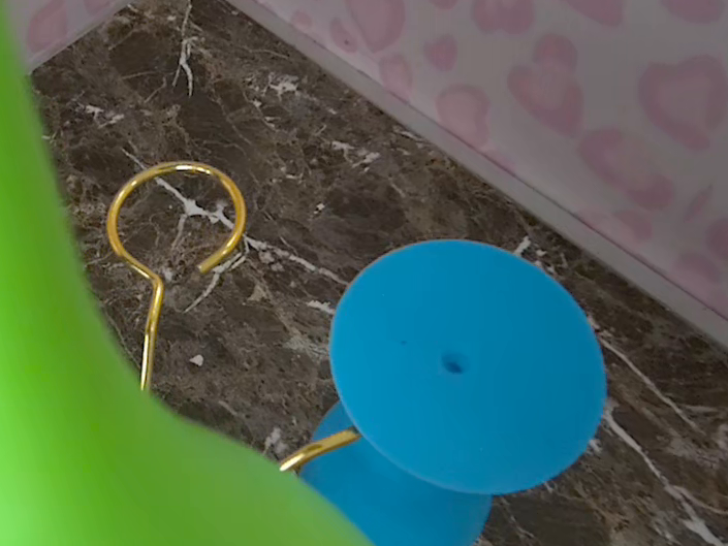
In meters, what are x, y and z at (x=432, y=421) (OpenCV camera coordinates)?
(0.017, 0.040, 0.207)

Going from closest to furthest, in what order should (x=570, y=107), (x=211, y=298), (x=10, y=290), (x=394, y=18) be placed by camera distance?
(x=10, y=290) → (x=211, y=298) → (x=570, y=107) → (x=394, y=18)

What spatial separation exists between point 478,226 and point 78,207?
35.1 cm

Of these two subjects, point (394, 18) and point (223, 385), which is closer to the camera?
point (223, 385)

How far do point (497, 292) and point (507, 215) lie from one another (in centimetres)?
41.7

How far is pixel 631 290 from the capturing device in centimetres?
61.0

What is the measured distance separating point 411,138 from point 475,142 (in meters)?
0.059

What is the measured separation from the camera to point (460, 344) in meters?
0.222

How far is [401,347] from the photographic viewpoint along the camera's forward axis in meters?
0.218

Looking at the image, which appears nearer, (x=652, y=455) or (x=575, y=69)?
(x=652, y=455)

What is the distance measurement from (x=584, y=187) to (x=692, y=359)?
5.89 inches

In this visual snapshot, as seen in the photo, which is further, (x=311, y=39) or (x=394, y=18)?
(x=311, y=39)

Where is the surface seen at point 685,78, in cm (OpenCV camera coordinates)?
(20.0, -11.8, 53.8)

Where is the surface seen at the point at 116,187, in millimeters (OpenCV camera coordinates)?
(-231, -75, 615)

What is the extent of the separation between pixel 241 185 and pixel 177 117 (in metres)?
0.104

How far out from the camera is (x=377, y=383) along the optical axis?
0.210 m

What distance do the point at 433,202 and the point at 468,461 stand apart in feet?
1.473

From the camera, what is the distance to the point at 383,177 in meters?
0.648

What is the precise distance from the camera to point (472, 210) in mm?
638

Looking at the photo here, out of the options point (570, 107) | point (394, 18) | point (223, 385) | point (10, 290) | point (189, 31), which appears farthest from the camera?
point (189, 31)

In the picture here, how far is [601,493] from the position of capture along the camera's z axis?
523 mm

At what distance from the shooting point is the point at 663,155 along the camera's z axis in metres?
0.581

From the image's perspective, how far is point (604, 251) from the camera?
0.632 meters
